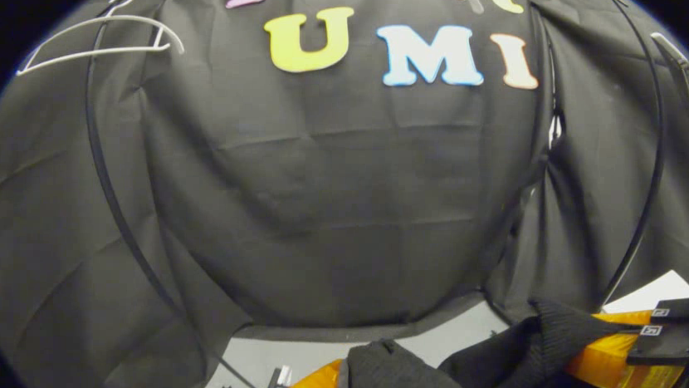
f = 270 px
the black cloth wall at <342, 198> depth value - 908 millimeters
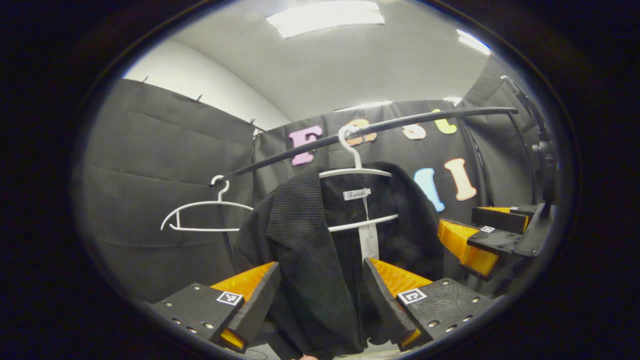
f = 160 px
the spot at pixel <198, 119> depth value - 838 millimeters
